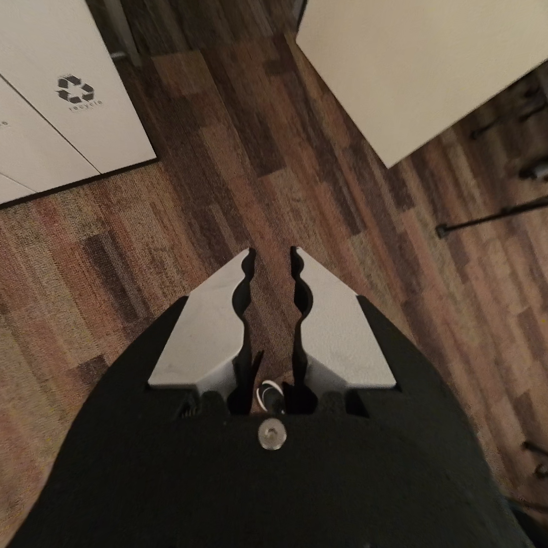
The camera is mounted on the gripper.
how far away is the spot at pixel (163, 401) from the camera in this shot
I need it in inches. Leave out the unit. 2.3
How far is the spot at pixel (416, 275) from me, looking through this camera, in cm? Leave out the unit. 145.6
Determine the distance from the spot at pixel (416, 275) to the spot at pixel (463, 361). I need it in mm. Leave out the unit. 656
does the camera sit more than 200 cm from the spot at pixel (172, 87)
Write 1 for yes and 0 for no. 0
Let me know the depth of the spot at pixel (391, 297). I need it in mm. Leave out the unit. 1404
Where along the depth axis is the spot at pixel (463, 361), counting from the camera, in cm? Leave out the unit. 150.5
